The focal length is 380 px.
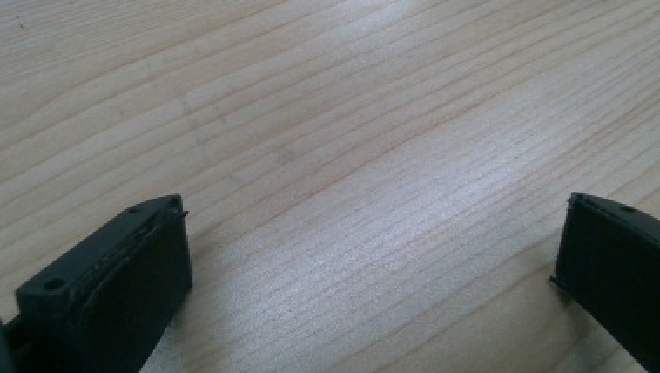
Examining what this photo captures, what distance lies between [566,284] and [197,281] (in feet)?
0.302

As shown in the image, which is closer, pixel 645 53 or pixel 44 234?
pixel 44 234

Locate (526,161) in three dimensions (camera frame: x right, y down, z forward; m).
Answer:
(0.058, -0.007, 0.111)

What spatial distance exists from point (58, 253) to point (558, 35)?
0.567 feet

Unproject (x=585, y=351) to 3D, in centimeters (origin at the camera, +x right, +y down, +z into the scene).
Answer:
(6.0, 3.9, 8.8)

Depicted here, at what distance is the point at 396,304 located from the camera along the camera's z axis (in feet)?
0.308

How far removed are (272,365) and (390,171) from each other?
0.060 metres

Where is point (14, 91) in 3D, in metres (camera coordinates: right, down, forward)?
(-0.106, -0.032, 0.127)

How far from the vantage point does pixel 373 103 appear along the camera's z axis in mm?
121

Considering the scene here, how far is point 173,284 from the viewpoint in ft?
0.261

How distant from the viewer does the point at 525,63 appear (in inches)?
5.00

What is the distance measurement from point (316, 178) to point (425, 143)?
0.035 m

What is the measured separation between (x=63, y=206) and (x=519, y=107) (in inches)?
5.53

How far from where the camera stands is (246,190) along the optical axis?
0.109 metres

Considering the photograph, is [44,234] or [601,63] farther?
[601,63]

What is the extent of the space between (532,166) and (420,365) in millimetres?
65

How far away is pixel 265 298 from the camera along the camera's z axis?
9.5 centimetres

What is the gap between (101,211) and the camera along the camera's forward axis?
107 mm

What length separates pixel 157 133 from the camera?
11.8 cm

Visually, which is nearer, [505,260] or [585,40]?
[505,260]

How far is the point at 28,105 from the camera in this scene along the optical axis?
0.124m
